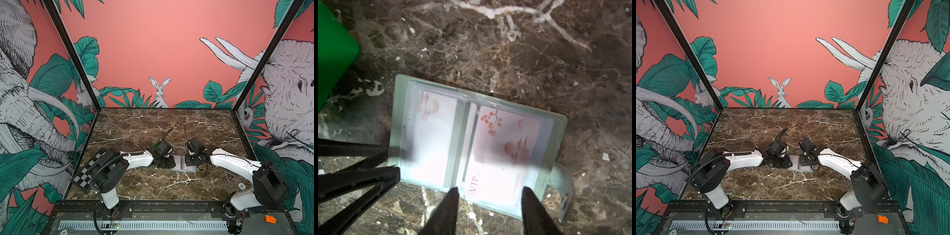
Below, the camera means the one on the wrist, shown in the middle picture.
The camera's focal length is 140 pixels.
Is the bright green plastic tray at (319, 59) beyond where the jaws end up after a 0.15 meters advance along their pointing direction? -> no
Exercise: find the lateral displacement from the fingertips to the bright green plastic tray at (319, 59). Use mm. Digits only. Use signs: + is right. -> -139
